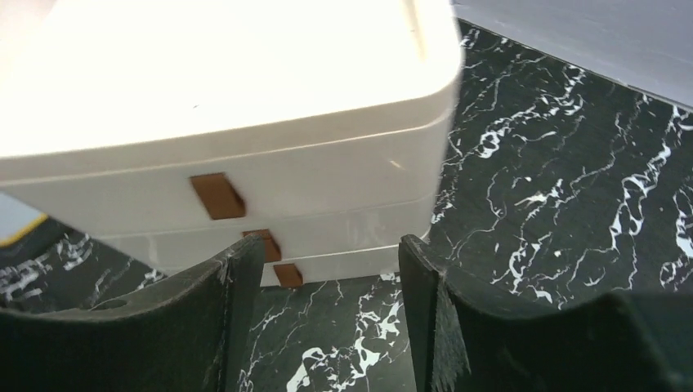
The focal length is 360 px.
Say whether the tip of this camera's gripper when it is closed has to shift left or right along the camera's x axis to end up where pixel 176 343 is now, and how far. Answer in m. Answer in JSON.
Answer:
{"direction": "left", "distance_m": 0.028}

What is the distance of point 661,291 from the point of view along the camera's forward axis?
12.95 inches

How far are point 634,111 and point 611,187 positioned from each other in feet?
0.394

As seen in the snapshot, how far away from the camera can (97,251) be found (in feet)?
1.398

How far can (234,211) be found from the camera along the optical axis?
8.36 inches

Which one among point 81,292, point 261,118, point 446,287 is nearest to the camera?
point 446,287

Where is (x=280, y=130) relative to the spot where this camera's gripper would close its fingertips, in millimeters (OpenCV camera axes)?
(-23, -50, 14)

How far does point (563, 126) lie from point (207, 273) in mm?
464

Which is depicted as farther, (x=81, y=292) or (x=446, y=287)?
(x=81, y=292)

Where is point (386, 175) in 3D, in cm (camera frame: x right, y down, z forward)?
(2.2, -1.3, 20.2)

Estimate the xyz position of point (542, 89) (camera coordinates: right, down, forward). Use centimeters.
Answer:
(25.6, -14.5, 46.1)

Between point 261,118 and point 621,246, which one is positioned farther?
point 621,246

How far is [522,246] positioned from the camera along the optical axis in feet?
1.204

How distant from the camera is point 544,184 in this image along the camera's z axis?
39.7 centimetres

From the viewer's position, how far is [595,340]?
1.53 inches

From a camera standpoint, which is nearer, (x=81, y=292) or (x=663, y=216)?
(x=663, y=216)

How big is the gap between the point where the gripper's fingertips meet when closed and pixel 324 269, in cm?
19.5

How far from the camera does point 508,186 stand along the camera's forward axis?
401mm

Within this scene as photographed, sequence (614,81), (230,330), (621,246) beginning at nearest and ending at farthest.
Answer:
(230,330) < (621,246) < (614,81)

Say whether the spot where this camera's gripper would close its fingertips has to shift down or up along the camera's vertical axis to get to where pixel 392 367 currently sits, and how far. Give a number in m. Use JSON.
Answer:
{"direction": "down", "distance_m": 0.138}

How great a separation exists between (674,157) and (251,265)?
1.592 feet

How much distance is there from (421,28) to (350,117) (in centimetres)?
5.7

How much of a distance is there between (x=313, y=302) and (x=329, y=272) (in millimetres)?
42

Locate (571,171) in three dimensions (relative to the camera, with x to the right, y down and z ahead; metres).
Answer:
(0.256, -0.033, 0.401)

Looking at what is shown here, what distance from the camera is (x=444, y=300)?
83mm

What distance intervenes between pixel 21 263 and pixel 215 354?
0.497 meters

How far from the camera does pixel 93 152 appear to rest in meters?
0.169
